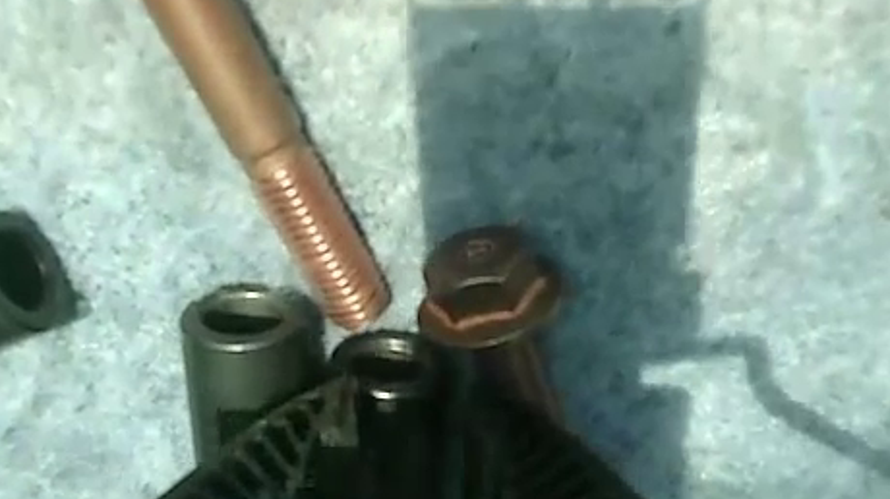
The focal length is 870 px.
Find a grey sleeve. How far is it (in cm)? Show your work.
Position in the image: (248, 351)
Opposite edges: (187, 376), (325, 361)
Apparent size = sqrt((325 - 187)^2 + (376 - 361)^2) = 139 px
Real size ≈ 1.9 cm
Depth = focal length * real size / apparent size = 870 * 1.9 / 139 = 11.9 cm
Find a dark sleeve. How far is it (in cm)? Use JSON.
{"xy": [384, 449], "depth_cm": 11.4}
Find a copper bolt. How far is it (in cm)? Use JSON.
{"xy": [196, 35], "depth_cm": 10.3}
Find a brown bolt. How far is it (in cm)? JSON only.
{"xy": [488, 293], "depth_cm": 10.8}
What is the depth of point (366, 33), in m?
0.112
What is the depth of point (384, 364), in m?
0.122
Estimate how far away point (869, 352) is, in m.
0.132
